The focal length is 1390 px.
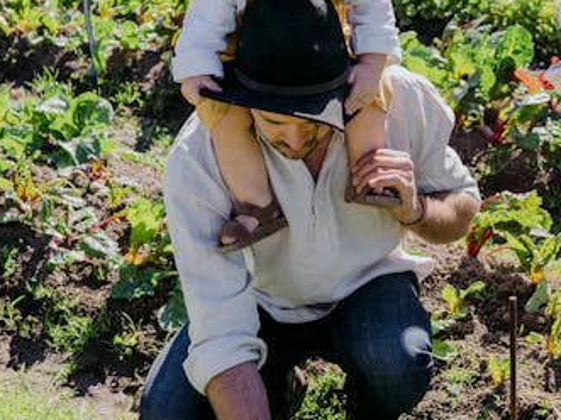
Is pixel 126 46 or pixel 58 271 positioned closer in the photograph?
pixel 58 271

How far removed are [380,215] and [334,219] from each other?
0.13 metres

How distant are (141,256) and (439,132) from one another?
151 centimetres

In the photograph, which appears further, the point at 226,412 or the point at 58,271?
the point at 58,271

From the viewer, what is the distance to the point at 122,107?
20.5 feet

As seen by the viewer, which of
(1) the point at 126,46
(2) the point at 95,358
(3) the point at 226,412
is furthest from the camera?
(1) the point at 126,46

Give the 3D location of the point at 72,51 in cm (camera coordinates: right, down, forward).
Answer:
(-98, -75, 669)

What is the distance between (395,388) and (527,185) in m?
2.15

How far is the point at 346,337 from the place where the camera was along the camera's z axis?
3.29 metres

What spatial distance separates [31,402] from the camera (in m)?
4.24

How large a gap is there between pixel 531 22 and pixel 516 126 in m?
1.34

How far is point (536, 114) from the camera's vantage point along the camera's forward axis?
519cm

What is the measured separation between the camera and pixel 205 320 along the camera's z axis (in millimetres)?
3061

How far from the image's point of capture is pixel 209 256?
3.08m

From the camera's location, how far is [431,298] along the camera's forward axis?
4360 mm

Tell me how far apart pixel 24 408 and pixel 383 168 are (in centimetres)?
166

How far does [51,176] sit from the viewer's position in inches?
205

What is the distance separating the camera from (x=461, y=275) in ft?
14.4

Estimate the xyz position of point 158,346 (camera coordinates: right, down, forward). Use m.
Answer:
(-0.37, 0.42, 4.39)

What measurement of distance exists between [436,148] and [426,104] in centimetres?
11

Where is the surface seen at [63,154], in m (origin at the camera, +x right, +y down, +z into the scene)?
(-0.80, -0.21, 5.27)

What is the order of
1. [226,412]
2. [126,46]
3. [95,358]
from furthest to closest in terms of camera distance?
[126,46]
[95,358]
[226,412]
